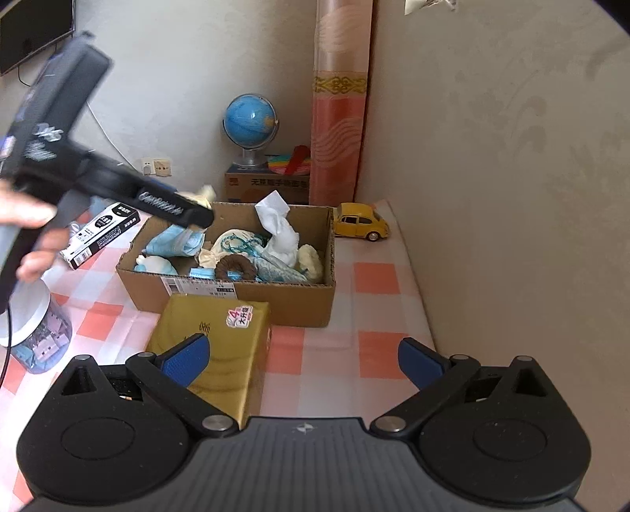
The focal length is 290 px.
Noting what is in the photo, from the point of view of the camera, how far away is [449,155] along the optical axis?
0.903 feet

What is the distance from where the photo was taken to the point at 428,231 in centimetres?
33.8

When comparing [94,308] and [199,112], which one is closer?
[94,308]

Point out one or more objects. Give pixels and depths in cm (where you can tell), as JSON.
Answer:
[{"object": "checked tabletop", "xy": [378, 311], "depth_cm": 31.9}, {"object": "gold book", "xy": [215, 347]}, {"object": "box", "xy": [252, 292], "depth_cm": 26.3}, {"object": "brown scrunchie", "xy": [236, 267], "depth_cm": 29.3}]

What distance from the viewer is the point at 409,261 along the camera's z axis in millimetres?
395

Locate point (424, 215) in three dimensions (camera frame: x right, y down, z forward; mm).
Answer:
(152, -71, 352)

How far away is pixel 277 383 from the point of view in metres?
0.251

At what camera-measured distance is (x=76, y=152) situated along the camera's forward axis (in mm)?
117

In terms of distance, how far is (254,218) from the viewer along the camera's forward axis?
362 mm

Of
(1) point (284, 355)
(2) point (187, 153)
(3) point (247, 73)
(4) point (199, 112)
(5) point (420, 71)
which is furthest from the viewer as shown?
(2) point (187, 153)

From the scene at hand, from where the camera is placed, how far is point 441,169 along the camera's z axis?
299 millimetres

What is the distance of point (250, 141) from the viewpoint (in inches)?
39.21

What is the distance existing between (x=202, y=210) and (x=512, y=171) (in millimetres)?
228

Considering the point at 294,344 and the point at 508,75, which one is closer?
the point at 508,75

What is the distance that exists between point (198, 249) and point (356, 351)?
21.3 cm

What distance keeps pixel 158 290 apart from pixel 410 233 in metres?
0.336

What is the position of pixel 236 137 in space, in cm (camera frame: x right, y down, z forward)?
(-25.9, -49.2, 98.0)

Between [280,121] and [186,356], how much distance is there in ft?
3.952
